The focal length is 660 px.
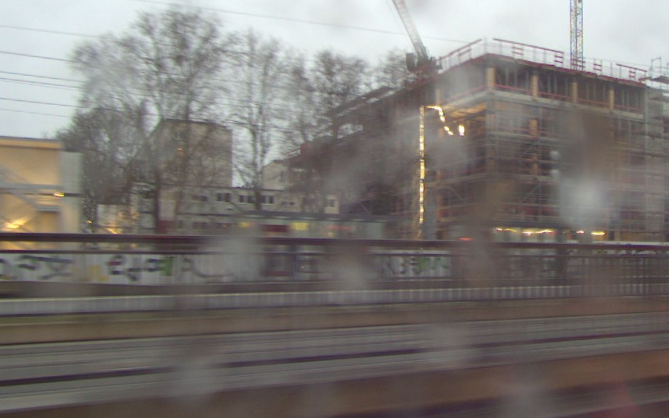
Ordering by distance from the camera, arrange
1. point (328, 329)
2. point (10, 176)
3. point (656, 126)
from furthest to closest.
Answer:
point (656, 126) → point (10, 176) → point (328, 329)

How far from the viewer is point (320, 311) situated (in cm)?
1121

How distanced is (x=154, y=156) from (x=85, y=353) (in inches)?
2071

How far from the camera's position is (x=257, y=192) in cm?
6354

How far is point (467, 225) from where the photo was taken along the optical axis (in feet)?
106

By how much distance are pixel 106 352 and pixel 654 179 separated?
73.1m

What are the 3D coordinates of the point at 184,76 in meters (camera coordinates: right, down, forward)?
(-2.60, -2.20, 11.69)

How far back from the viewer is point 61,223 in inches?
1719

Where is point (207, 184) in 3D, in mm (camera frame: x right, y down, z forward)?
(-13280, -2415, 69840)

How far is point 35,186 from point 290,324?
112ft

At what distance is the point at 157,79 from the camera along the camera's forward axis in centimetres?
1196

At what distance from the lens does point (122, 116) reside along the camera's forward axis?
51.7 meters

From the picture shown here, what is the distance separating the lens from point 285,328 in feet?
35.7

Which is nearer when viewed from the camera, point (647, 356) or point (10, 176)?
point (647, 356)

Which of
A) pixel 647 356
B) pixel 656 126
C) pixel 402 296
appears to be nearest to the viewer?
pixel 647 356

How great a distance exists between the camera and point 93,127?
184 feet

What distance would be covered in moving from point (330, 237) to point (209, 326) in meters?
18.5

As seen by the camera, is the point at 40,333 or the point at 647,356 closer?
the point at 647,356

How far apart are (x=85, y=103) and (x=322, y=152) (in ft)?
70.5

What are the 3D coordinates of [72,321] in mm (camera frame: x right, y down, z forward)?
(-3687, 1534, 9426)

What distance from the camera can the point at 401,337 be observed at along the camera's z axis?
38.8ft

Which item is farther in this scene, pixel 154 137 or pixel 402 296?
pixel 154 137

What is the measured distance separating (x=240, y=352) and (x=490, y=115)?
2143 inches
